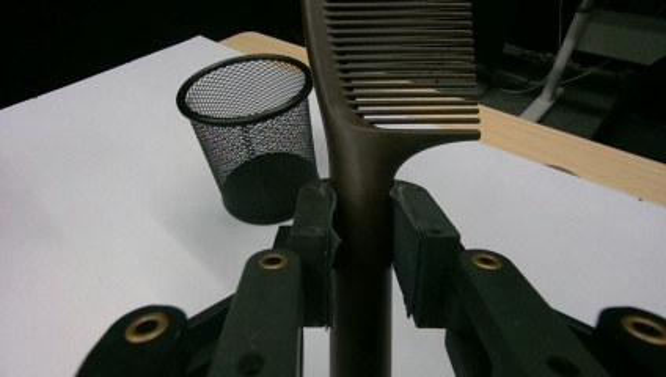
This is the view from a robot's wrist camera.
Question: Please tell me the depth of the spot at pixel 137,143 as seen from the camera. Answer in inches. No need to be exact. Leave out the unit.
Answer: 14

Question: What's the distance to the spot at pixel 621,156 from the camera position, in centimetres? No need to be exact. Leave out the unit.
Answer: 32

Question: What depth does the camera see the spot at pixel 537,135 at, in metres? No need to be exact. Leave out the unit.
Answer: 0.35

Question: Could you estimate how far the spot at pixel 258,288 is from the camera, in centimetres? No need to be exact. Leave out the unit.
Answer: 6

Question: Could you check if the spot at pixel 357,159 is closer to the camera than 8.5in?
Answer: yes

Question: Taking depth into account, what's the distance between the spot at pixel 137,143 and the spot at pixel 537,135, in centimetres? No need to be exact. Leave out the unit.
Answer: 42

